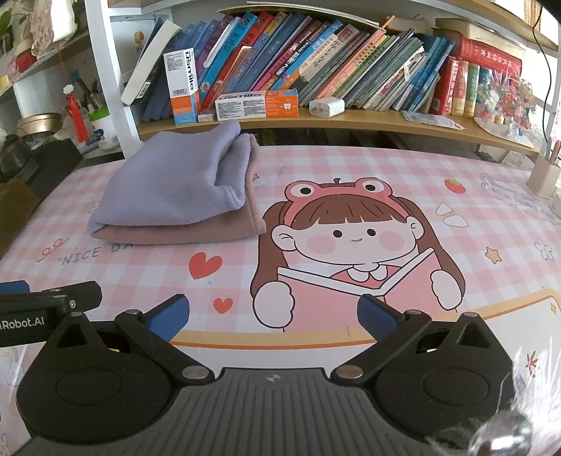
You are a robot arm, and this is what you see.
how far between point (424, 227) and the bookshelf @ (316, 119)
258 millimetres

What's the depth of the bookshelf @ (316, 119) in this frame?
413 millimetres

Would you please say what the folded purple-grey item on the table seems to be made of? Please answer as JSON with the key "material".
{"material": "fabric"}

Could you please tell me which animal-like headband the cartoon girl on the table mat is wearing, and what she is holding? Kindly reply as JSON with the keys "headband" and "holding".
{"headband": "frog", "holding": "open book"}

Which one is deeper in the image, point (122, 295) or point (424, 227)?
Point (424, 227)

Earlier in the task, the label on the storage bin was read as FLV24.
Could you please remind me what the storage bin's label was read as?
FLV24

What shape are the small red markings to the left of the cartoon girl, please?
Hearts

